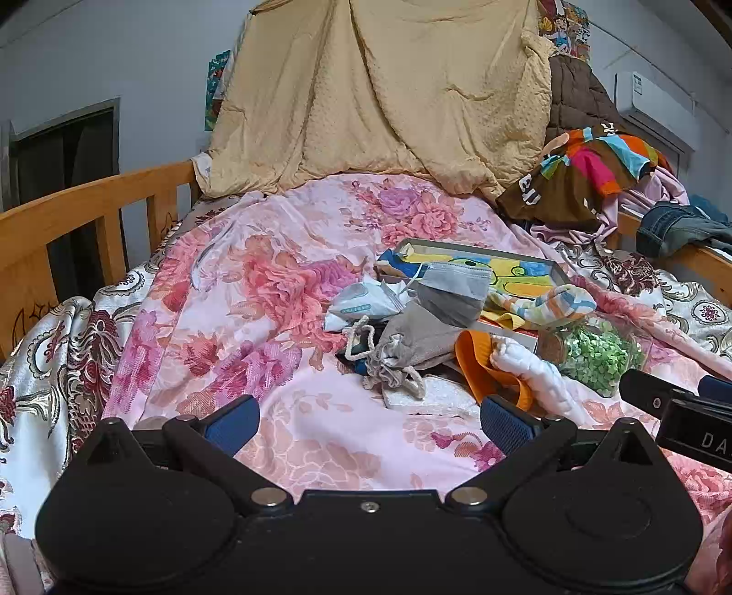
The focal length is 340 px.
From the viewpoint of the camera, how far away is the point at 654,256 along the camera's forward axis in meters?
0.54

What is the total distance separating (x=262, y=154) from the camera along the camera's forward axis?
3.184 feet

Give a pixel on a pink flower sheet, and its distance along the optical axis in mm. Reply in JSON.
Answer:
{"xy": [284, 275], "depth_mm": 449}

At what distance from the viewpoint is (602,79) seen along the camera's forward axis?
119.6 centimetres

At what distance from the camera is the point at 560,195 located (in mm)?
766

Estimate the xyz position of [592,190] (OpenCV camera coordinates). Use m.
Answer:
(0.582, -0.329, 0.716)

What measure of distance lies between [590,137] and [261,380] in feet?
3.56

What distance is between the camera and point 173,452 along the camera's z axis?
0.258 ft

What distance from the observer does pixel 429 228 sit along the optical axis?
33.93 inches

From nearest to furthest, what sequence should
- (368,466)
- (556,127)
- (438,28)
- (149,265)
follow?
(368,466)
(149,265)
(556,127)
(438,28)

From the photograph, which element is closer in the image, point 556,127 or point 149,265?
point 149,265

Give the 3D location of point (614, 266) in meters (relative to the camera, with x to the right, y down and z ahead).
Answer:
(0.517, -0.106, 0.588)

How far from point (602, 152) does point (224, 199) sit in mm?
1016

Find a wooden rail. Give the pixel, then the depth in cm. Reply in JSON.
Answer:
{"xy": [92, 202], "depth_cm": 34.7}

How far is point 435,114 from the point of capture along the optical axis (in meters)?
1.06

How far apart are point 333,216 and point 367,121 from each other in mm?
441

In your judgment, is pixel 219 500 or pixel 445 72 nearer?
pixel 219 500

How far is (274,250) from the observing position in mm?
494

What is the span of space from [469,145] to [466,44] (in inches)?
19.50
